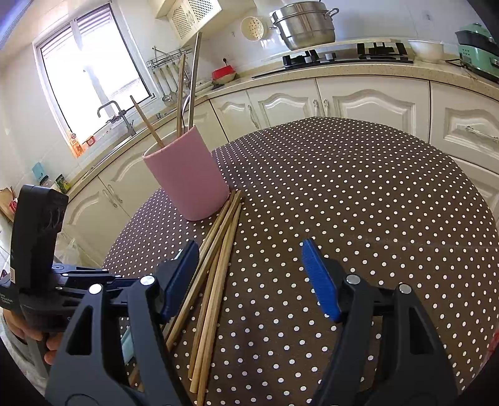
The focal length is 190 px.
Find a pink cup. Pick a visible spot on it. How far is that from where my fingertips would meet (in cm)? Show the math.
Where the fingertips would meet: at (253, 247), depth ≈ 12.9 cm
Pink cup: at (184, 168), depth ≈ 21.1 cm
Forward = object depth − fingertip depth = 21.1 − 12.9 = 8.2 cm
Right of the fingertips ≈ -7.8 cm
Down from the fingertips ≈ -6.6 cm
Total distance = √(forward² + right² + down²) = √(8.2² + (-7.8)² + (-6.6)²) = 13.1 cm
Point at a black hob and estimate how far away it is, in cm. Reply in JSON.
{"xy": [375, 54], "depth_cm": 48.0}
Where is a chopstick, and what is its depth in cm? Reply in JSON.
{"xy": [214, 313], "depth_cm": 13.4}
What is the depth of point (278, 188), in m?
0.239
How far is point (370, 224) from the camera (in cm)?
14.9
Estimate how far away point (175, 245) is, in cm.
22.7
